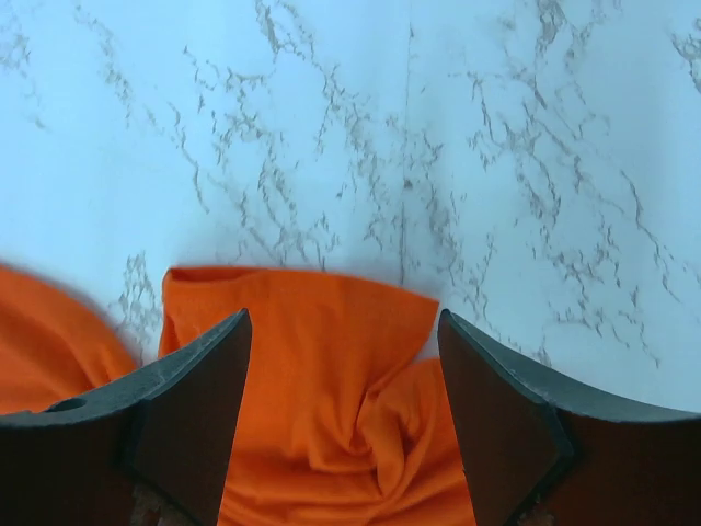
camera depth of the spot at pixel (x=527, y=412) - 0.076 m.
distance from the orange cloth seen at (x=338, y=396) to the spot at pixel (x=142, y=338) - 0.119 m.
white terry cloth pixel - Can't see any white terry cloth.
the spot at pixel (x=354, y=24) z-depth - 0.235 m.
